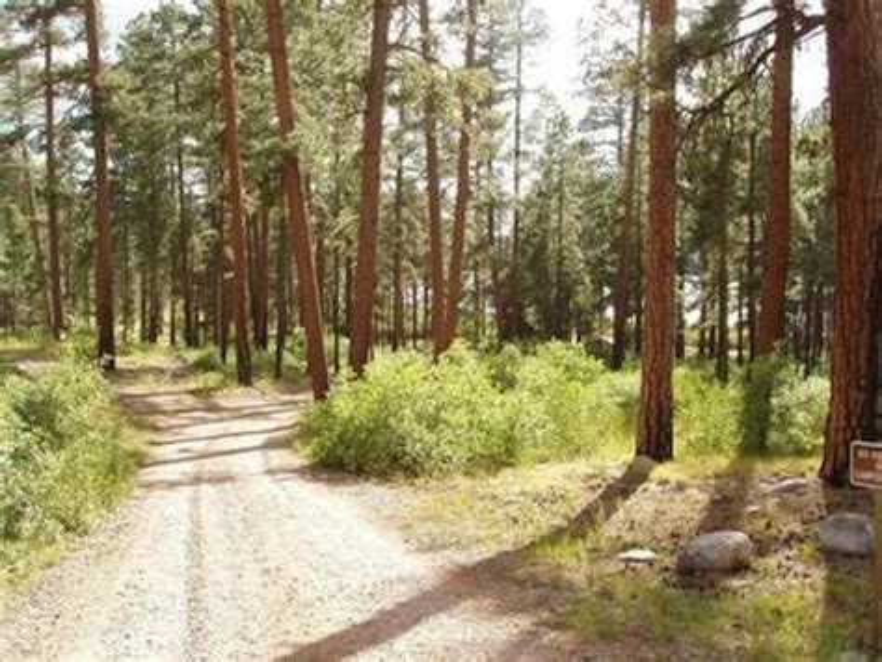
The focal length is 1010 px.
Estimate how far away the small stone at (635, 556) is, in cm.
885.2
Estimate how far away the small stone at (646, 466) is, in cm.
1193.0
